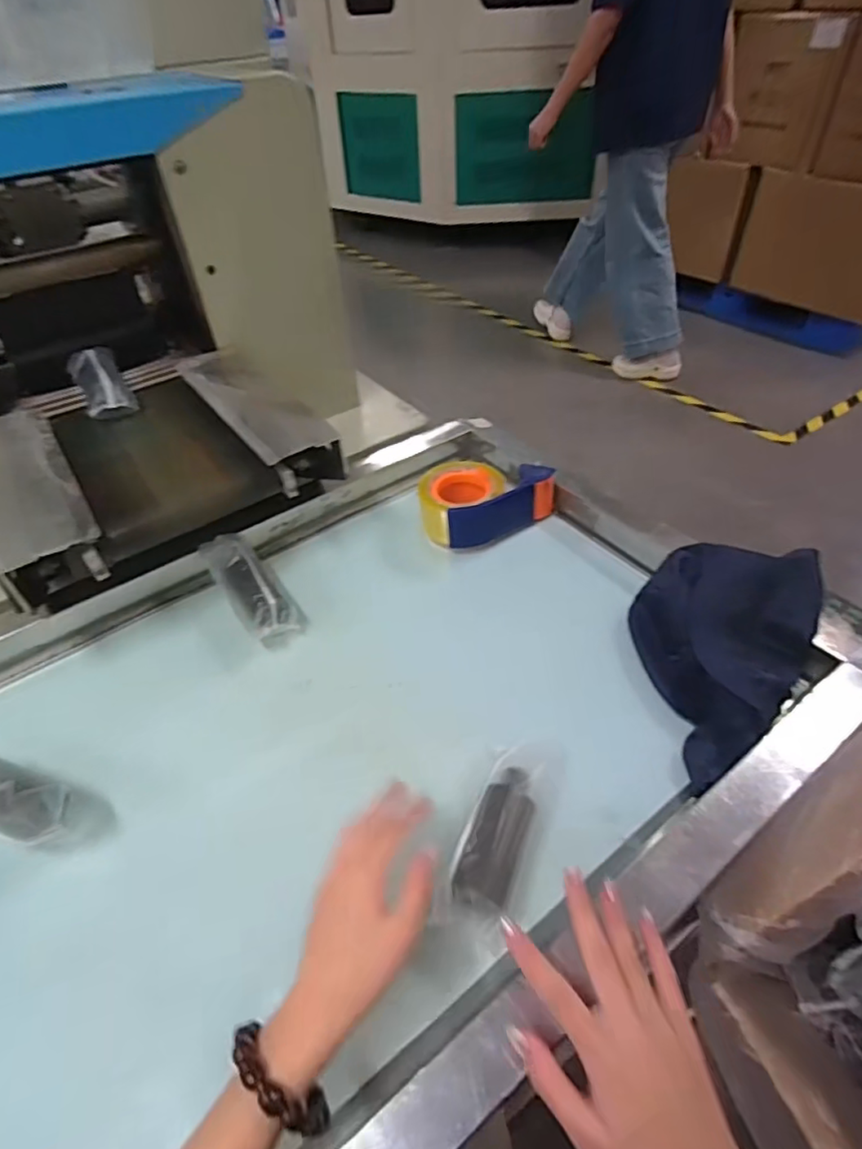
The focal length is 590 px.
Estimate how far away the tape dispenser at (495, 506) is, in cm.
73.8
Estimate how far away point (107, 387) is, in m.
0.70
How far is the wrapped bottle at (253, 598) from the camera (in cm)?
65.3
